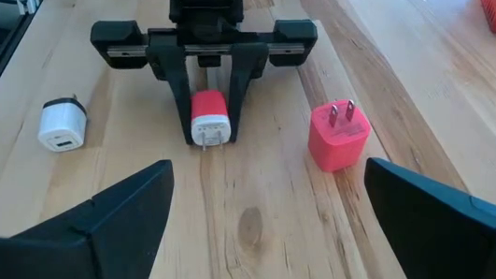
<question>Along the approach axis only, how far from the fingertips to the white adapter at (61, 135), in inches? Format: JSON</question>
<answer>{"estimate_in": 5.0}</answer>
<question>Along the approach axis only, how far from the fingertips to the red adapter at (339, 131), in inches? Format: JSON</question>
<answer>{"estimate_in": 3.6}</answer>
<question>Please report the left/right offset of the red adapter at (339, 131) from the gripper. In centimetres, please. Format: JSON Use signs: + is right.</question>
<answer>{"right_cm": 5.1}</answer>
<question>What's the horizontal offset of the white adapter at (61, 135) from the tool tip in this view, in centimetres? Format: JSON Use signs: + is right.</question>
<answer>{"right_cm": -16.1}</answer>
